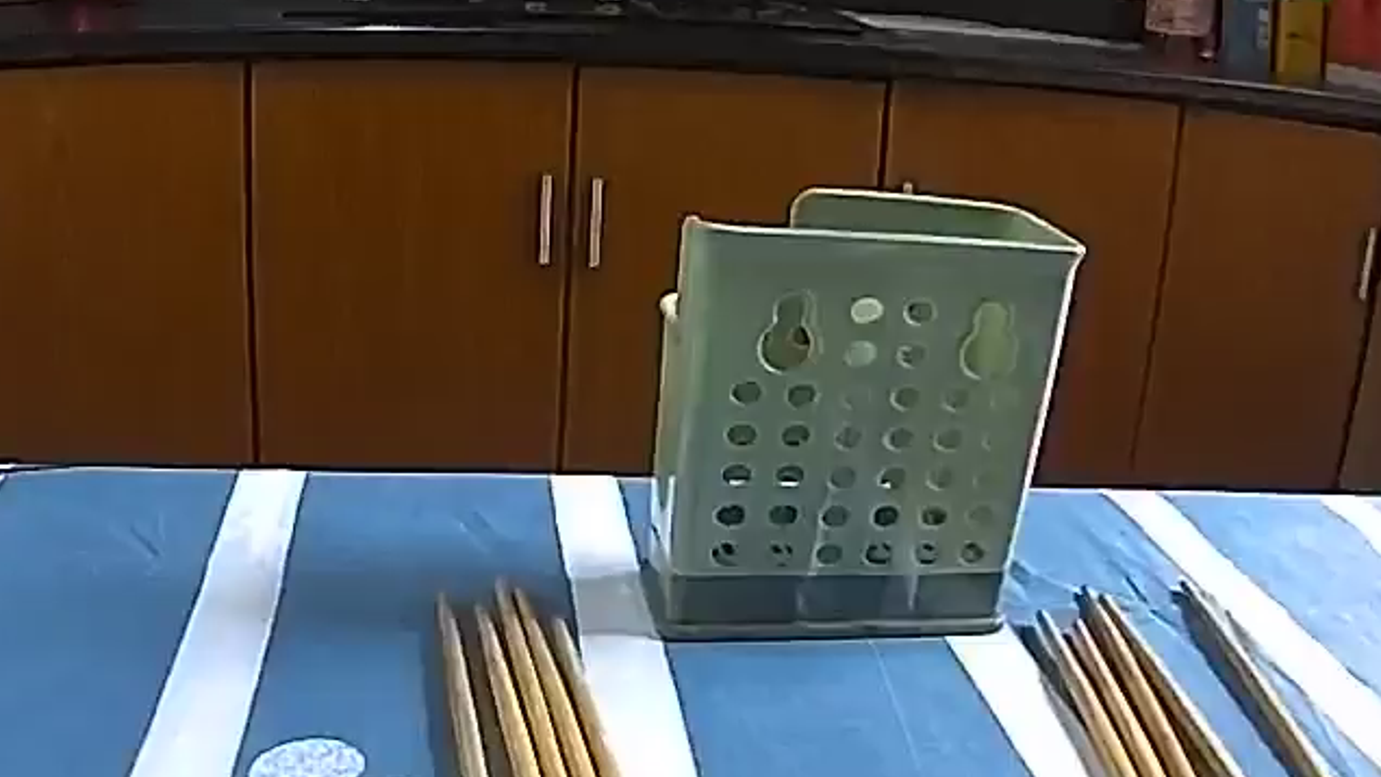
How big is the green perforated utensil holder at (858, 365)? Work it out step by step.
True size ~ 15.5 cm
Opposite edges: (855, 632), (877, 194)
Size in the image = sqrt((877 - 855)**2 + (632 - 194)**2) = 439 px
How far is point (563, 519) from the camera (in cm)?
53.6
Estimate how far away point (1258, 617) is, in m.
0.469
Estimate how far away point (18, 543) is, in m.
0.495
